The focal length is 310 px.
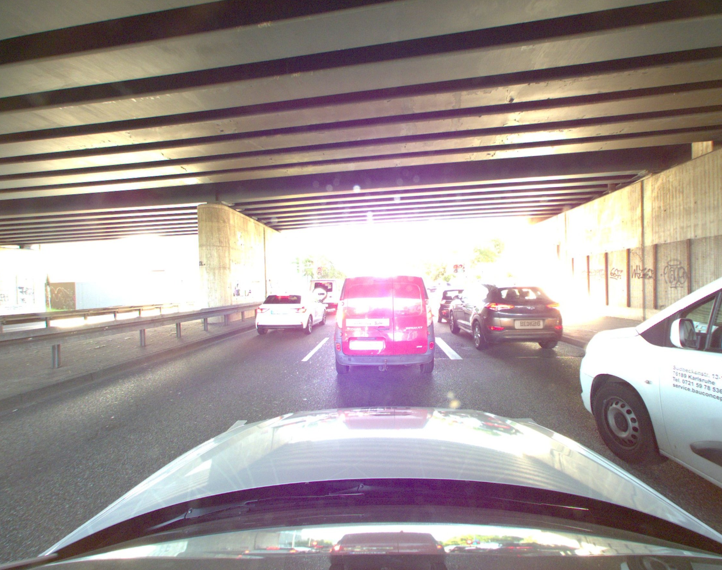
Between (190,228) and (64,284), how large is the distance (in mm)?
18204

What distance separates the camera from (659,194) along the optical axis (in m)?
9.04

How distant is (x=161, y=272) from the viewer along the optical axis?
6744 cm

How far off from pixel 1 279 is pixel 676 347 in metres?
33.7

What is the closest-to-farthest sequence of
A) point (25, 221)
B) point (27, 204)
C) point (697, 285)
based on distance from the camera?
point (697, 285)
point (27, 204)
point (25, 221)

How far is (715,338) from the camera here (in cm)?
191

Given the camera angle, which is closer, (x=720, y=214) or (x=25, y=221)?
(x=720, y=214)

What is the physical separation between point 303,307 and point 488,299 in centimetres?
576

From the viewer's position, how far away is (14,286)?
77.3 ft

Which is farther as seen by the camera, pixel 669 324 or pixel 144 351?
pixel 144 351

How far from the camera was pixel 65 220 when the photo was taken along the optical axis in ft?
54.7

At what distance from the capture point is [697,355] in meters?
1.97

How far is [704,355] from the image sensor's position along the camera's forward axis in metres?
1.92

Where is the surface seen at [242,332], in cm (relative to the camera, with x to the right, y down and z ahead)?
(-407, 162, 1106)

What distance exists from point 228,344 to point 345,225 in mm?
12309

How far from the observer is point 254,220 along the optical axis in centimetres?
1591

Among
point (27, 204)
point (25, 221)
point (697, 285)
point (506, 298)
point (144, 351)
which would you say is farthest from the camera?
point (25, 221)

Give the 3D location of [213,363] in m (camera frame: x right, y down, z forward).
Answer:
(-3.01, 1.60, 6.62)

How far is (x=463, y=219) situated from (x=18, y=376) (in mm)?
17823

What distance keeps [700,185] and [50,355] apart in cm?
1621

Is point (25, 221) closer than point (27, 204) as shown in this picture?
No

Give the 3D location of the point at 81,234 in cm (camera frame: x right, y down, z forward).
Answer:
(-1798, -324, 2149)

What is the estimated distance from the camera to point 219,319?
1286 centimetres
